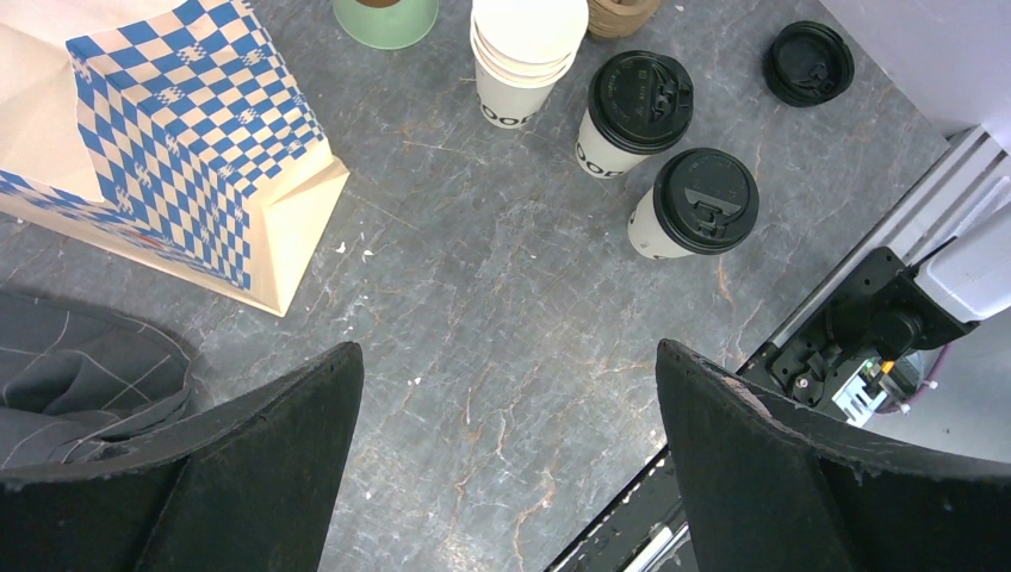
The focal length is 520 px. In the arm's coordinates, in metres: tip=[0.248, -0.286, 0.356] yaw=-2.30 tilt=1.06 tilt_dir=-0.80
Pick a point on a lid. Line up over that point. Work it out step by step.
Lid: at (704, 190)
Where the gripper would land: (466, 369)
Error right in the image ≈ 0.187 m
Error up in the image ≈ 0.139 m
Image right, in the arm's axes = (cos(yaw), sin(yaw)) = (cos(-2.30), sin(-2.30)) = (-0.666, -0.746)
Image up, in the arm's axes = (-sin(yaw), cos(yaw)) = (0.746, -0.666)
Move = error right · image right + error up · image up = 0.187 · (-0.666, -0.746) + 0.139 · (0.746, -0.666) = (-0.021, -0.232) m
Goal = tip + move = (0.248, -0.286) + (-0.021, -0.232) = (0.227, -0.518) m
Distance to move = √((-0.021)² + (-0.232)²) = 0.233 m
Lined up before the move (within 0.02 m)? 0.233 ≥ 0.02, so no
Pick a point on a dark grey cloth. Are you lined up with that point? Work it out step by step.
Dark grey cloth: at (93, 368)
Where the gripper would land: (466, 369)
Error right in the image ≈ -0.299 m
Error up in the image ≈ 0.001 m
Image right, in the arm's axes = (cos(yaw), sin(yaw)) = (cos(-2.30), sin(-2.30)) = (-0.666, -0.746)
Image up, in the arm's axes = (-sin(yaw), cos(yaw)) = (0.746, -0.666)
Move = error right · image right + error up · image up = -0.299 · (-0.666, -0.746) + 0.001 · (0.746, -0.666) = (0.200, 0.222) m
Goal = tip + move = (0.248, -0.286) + (0.200, 0.222) = (0.448, -0.064) m
Distance to move = √(0.200² + 0.222²) = 0.299 m
Lined up (within 0.02 m)? 0.299 ≥ 0.02, so no
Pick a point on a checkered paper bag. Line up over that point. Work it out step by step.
Checkered paper bag: at (169, 163)
Where the gripper would land: (466, 369)
Error right in the image ≈ -0.168 m
Error up in the image ≈ 0.109 m
Image right, in the arm's axes = (cos(yaw), sin(yaw)) = (cos(-2.30), sin(-2.30)) = (-0.666, -0.746)
Image up, in the arm's axes = (-sin(yaw), cos(yaw)) = (0.746, -0.666)
Move = error right · image right + error up · image up = -0.168 · (-0.666, -0.746) + 0.109 · (0.746, -0.666) = (0.193, 0.053) m
Goal = tip + move = (0.248, -0.286) + (0.193, 0.053) = (0.441, -0.233) m
Distance to move = √(0.193² + 0.053²) = 0.200 m
Lined up before the move (within 0.02 m)? 0.200 ≥ 0.02, so no
